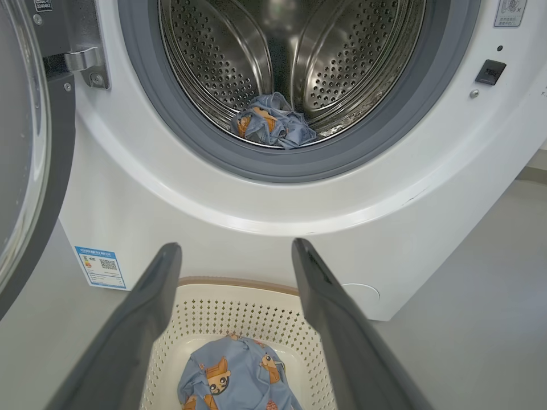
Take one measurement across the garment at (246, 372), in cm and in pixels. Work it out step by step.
Actual span ≈ 15.0 cm
Edge pixels: (183, 372), (285, 372)
Span in the image = 285 - 183 = 102 px
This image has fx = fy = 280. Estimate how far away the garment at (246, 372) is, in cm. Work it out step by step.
Distance from the camera = focal length · actual span / span in the image = 280 · 15.0 / 102 = 41.2 cm
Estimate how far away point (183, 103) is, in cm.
35.4
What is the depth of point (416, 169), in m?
0.340
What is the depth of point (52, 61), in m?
0.238
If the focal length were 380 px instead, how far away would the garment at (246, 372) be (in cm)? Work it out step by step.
Distance from the camera = focal length · actual span / span in the image = 380 · 15.0 / 102 = 55.9 cm
